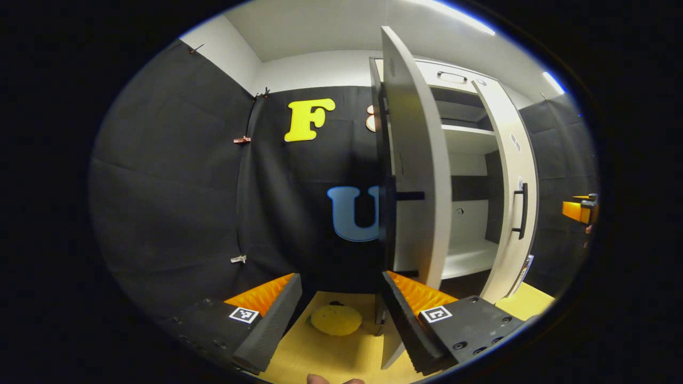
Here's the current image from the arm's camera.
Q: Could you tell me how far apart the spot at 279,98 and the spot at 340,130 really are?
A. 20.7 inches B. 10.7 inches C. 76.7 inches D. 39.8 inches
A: A
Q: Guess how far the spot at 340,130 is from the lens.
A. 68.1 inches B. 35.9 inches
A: B
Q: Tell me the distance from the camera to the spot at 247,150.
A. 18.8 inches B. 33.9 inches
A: B
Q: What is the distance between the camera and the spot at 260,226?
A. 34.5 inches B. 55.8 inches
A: A
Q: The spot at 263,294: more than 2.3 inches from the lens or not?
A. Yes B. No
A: A
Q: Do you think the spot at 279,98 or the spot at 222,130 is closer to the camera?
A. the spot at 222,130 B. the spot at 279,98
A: A
